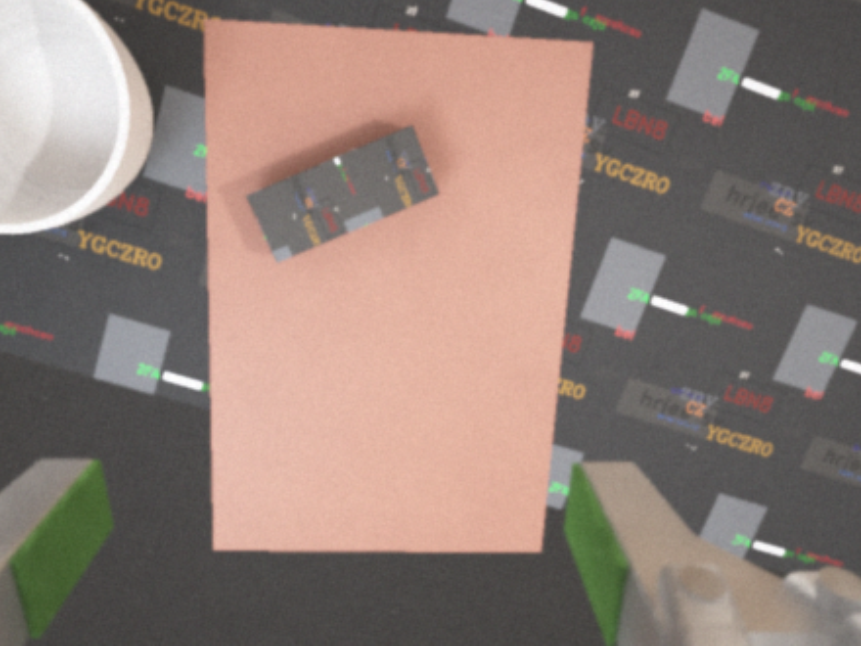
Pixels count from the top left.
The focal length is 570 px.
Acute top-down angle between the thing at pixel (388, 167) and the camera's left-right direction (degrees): 22 degrees
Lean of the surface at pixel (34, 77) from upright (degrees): 90 degrees
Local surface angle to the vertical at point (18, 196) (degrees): 16 degrees
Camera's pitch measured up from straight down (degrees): 15 degrees
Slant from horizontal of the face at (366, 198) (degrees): 0 degrees
